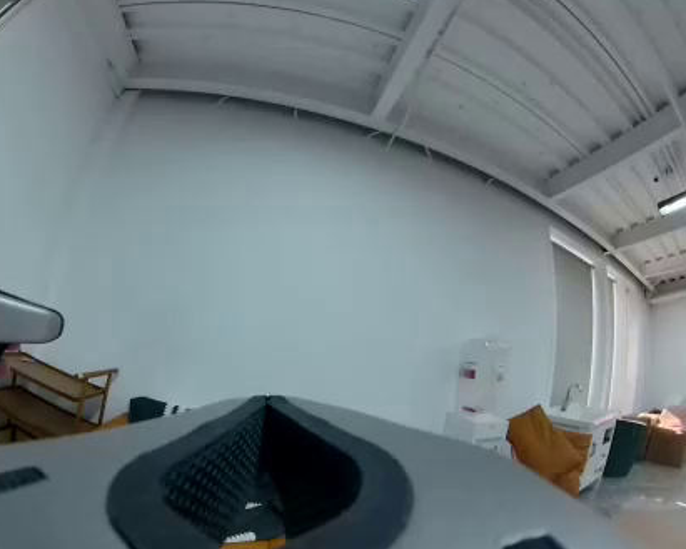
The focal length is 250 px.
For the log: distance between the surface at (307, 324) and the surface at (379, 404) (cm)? That's roughly 64.8 centimeters.
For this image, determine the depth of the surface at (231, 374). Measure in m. 1.188 meters from the camera.
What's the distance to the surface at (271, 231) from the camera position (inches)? 55.8 inches from the camera.
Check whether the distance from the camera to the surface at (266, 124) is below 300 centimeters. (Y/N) Y
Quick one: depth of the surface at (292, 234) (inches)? 57.4 inches from the camera.
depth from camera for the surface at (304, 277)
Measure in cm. Roughly 142.8 centimeters.
